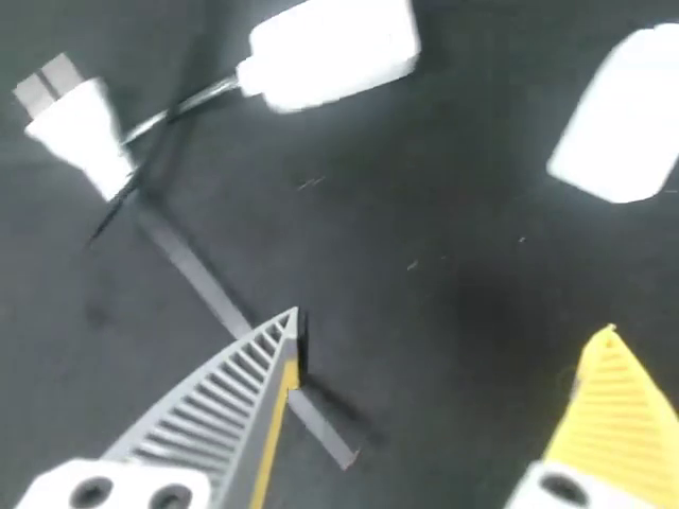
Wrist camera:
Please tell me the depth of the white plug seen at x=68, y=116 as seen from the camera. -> 19.3 cm
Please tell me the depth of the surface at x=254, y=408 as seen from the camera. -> 9.4 cm
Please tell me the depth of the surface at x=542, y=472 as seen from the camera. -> 7.2 cm
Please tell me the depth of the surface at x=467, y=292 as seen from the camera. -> 17.8 cm
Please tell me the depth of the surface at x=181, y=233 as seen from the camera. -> 18.9 cm
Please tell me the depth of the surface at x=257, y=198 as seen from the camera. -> 18.6 cm
